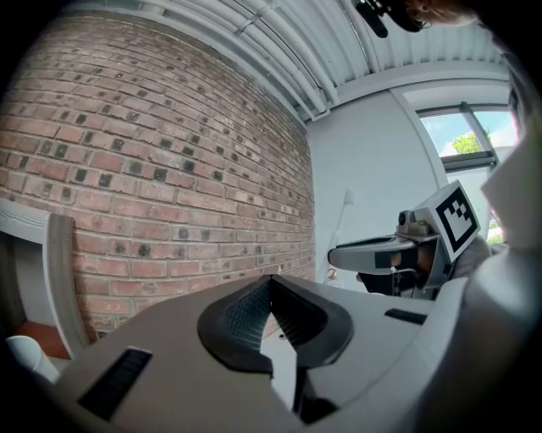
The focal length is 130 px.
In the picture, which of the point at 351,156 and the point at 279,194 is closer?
the point at 279,194

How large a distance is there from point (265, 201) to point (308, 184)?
0.633 metres

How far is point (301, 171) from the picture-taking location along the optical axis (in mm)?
1057

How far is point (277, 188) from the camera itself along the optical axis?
2.529 ft

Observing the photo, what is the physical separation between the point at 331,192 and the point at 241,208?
918 mm

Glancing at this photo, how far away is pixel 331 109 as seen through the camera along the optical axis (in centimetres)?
123.2

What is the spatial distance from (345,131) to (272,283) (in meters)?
1.602

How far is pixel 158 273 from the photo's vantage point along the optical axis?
11.44 inches

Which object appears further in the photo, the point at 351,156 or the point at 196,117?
the point at 351,156

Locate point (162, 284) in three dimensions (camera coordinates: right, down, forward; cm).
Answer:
(-33.2, 21.2, 29.1)

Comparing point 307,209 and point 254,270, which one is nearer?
point 254,270

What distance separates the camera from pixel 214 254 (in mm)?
440

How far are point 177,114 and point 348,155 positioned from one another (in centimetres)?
134.5

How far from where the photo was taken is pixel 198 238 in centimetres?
40.3

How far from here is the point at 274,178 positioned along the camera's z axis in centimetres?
76.2

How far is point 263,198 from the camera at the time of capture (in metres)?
0.671

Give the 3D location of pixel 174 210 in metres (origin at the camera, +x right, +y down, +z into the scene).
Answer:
(-0.309, -0.016, 0.350)
